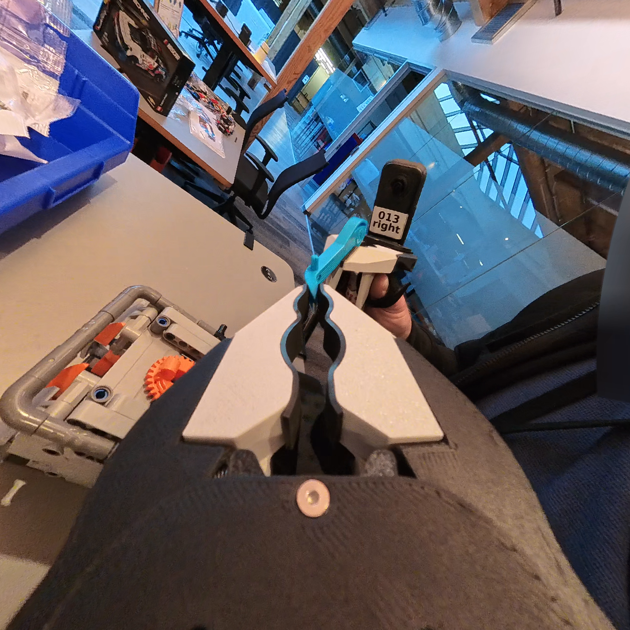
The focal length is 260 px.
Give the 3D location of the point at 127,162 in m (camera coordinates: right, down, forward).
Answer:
(-0.255, -0.207, 0.358)

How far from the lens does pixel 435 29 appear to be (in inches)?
133.06

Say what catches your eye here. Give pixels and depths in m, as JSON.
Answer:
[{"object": "grey table", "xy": [153, 245], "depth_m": 0.312}]

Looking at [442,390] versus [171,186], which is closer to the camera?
[442,390]

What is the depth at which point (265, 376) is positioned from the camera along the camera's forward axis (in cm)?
8.0

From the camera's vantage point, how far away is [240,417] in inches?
2.68

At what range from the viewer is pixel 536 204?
11.470ft

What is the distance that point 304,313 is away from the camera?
0.117 metres

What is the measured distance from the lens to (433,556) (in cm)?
4.2

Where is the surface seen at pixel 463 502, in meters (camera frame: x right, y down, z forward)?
(0.029, 0.037, 0.052)

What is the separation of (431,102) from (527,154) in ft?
4.576

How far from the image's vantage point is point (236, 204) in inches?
102.98

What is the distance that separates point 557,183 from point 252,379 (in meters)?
4.808

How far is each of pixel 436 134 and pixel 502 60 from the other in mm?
960

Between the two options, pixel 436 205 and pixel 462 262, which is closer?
pixel 462 262

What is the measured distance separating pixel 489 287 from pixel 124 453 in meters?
2.930

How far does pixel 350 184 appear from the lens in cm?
423.4
